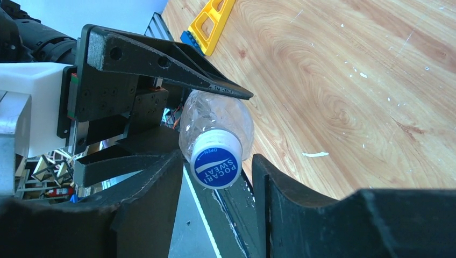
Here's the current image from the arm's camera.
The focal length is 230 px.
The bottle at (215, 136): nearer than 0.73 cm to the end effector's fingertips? No.
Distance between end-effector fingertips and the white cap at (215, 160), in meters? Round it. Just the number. 0.02
